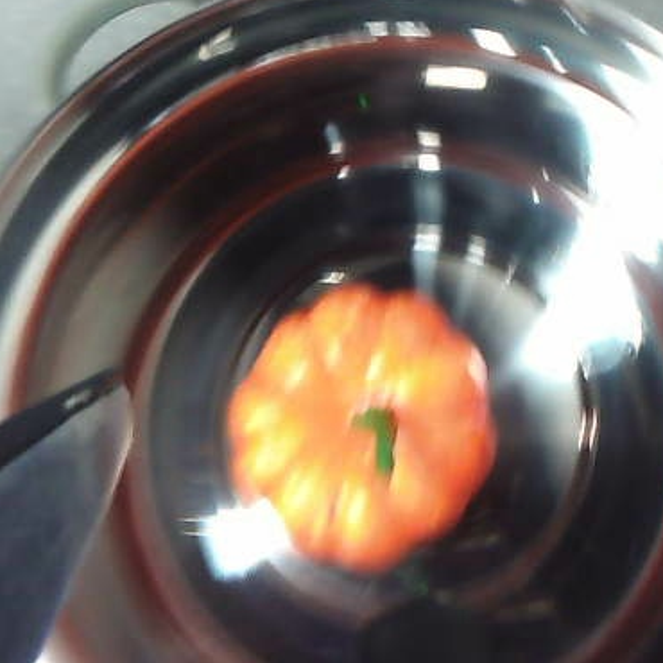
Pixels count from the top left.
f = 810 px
Q: Is the pumpkin near (361,423) less than 7 cm from where the fingers end? Return a boolean.
A: False
